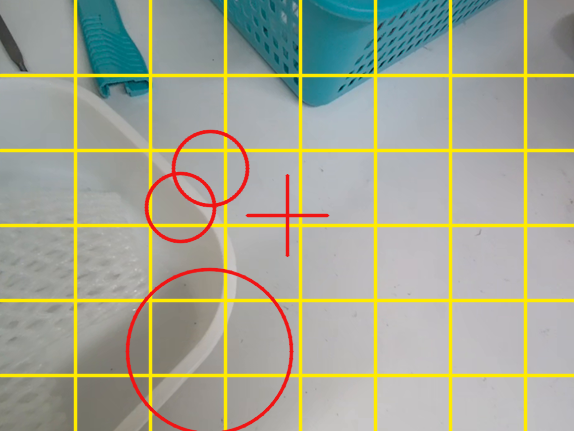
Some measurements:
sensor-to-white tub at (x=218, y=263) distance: 177 millimetres
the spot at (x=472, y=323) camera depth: 251 millimetres
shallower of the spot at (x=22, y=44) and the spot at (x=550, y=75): the spot at (x=22, y=44)
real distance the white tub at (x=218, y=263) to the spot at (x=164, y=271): 68 millimetres
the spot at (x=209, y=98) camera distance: 300 millimetres
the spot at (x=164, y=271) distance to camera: 232 millimetres
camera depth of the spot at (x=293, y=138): 296 millimetres
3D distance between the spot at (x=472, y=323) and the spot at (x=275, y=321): 124 millimetres
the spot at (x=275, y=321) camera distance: 232 millimetres
